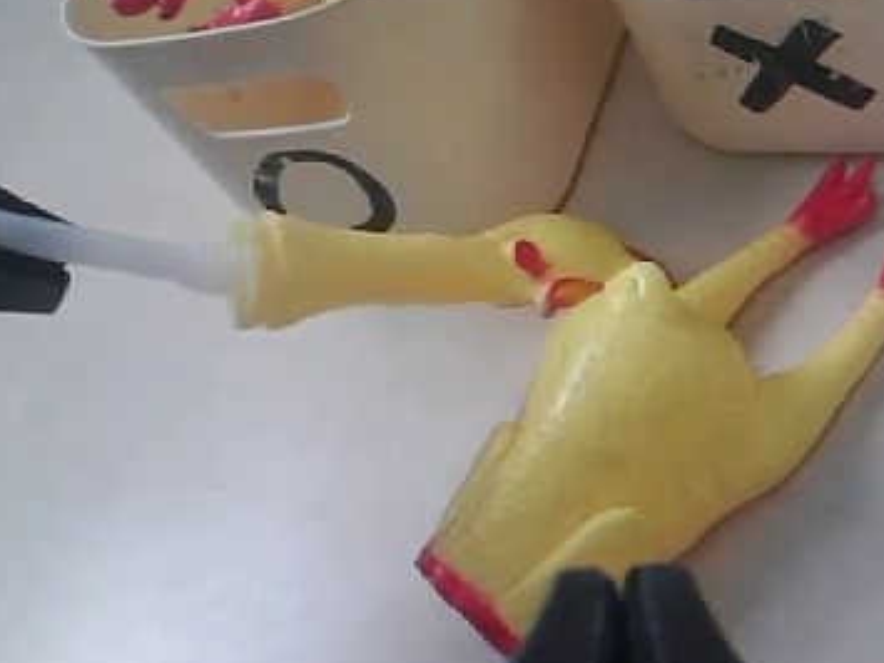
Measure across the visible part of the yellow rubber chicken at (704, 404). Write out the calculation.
True span ≈ 8.3 cm
Edge pixels: (606, 287), (772, 485)
Apparent span = √((772 − 606)² + (485 − 287)²) = 258 px
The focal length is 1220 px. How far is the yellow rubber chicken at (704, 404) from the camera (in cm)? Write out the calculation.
Distance from the camera = focal length × true span / apparent span = 1220 × 8.3 / 258 = 39.2 cm
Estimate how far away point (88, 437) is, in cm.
54.5
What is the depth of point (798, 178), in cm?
49.2
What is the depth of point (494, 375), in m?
0.48
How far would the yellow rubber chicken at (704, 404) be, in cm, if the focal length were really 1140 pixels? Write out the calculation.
Distance from the camera = focal length × true span / apparent span = 1140 × 8.3 / 258 = 36.7 cm
